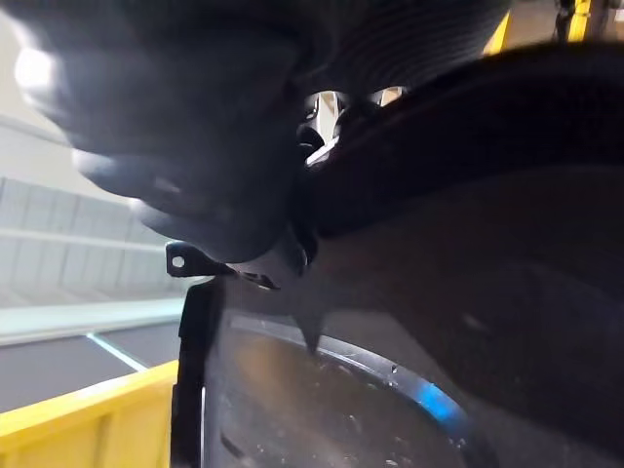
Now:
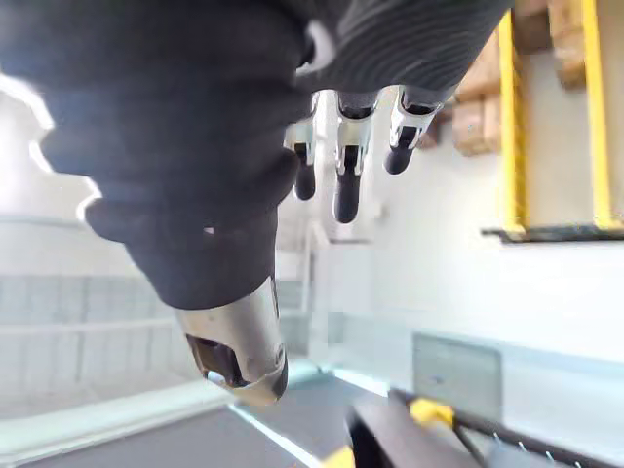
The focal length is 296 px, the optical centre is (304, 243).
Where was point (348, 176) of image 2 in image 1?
moved
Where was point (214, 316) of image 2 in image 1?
moved
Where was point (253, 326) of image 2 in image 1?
moved
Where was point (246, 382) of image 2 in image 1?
moved
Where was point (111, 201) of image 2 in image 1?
on the gripper
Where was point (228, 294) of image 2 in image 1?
on the gripper
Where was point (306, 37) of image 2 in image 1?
on the gripper
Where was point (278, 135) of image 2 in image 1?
on the gripper
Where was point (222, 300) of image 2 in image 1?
on the gripper
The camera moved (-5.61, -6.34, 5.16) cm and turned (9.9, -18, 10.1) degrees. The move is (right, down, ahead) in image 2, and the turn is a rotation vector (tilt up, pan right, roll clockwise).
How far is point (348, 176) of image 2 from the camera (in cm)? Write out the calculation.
Same point in image 1: it moved, so can't triangulate
Depth ≈ 19.6 cm
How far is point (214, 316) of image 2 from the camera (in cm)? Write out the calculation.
Same point in image 1: it moved, so can't triangulate
Depth ≈ 8.8 cm
